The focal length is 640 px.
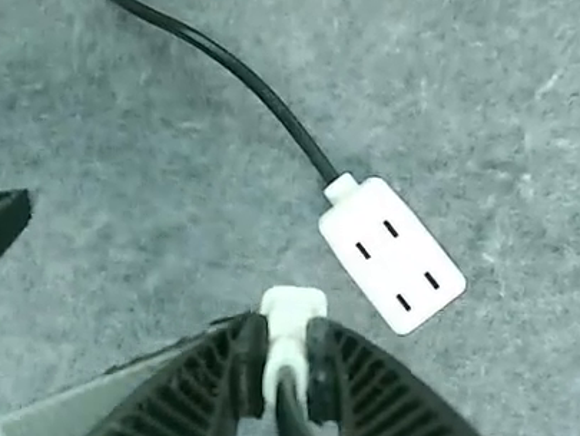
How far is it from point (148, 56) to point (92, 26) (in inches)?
1.08

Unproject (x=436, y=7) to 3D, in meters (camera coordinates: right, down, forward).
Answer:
(0.052, -0.075, 0.227)

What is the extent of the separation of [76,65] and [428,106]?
0.14 m

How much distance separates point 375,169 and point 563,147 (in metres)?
0.07

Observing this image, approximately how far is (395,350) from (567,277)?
0.214 feet

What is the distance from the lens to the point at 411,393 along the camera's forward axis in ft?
0.33

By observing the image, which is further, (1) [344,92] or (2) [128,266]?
(2) [128,266]

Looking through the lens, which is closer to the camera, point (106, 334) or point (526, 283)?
point (526, 283)

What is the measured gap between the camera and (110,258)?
0.855 ft

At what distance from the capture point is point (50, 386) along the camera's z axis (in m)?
0.27

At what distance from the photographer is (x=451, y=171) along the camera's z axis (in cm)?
22.5

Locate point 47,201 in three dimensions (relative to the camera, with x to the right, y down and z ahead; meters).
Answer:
(-0.097, -0.007, 0.268)

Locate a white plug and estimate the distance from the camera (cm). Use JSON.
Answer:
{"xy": [288, 304], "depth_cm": 14.0}

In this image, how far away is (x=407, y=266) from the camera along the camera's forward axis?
210 mm

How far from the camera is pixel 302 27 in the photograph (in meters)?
0.24

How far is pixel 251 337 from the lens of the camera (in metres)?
0.12

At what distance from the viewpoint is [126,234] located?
25.9 centimetres

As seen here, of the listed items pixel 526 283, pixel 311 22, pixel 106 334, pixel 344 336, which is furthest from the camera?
pixel 106 334
